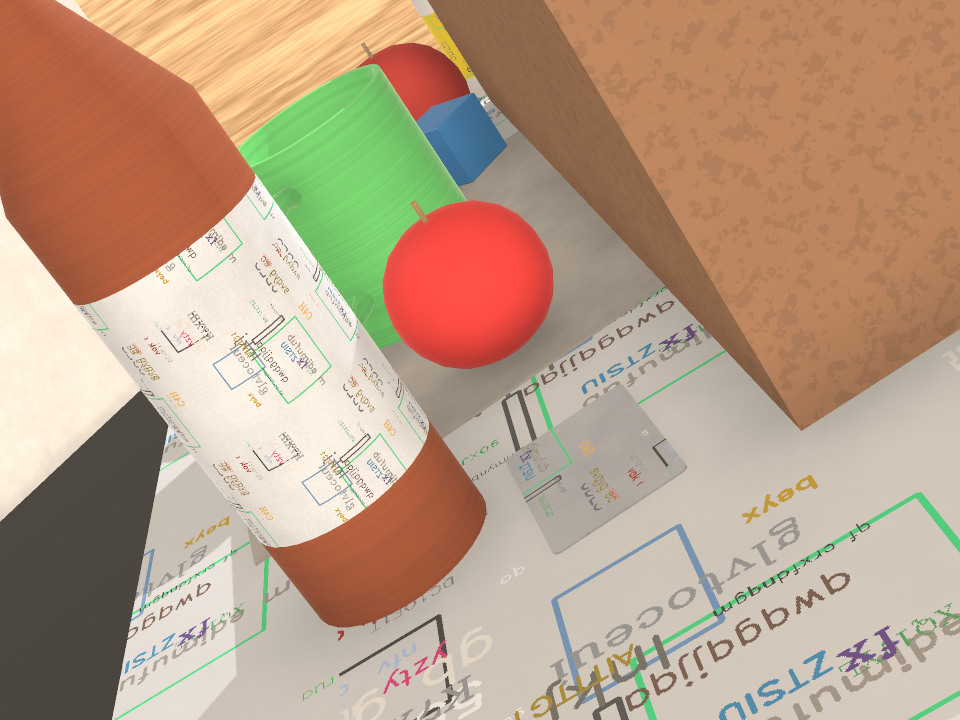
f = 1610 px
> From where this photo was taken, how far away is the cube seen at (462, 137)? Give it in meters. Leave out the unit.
0.941
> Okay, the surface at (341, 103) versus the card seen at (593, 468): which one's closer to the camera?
card seen at (593, 468)
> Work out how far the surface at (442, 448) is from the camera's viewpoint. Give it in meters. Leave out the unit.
0.587
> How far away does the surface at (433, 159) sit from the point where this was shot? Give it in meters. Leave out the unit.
0.791
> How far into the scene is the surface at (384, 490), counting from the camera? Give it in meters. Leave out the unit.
0.559
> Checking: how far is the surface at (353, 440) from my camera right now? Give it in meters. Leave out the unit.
0.552
